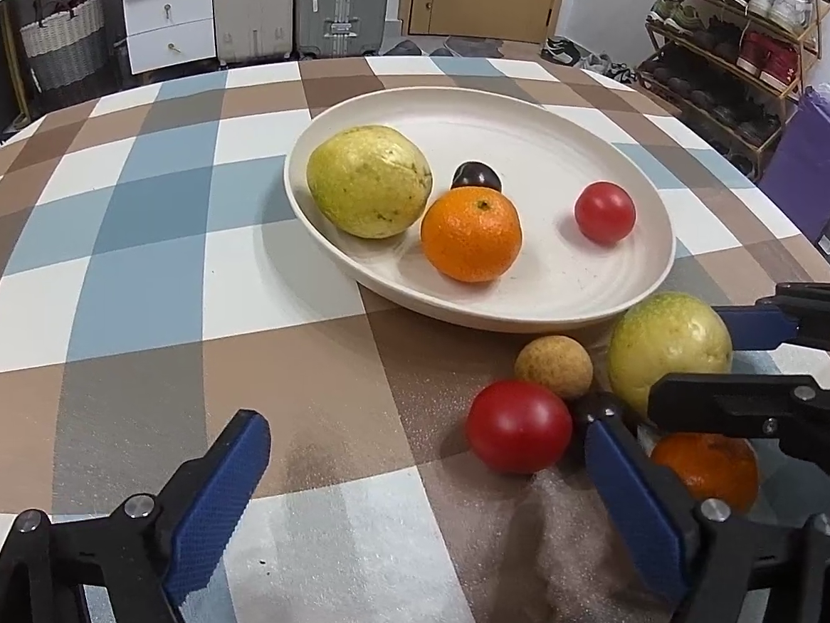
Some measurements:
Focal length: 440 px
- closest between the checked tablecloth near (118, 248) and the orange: The orange.
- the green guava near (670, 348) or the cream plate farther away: The cream plate.
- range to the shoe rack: 95.0 centimetres.
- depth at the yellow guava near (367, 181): 16.2 centimetres.
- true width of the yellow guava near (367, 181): 4.8 centimetres.
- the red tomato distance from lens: 20.0 centimetres.
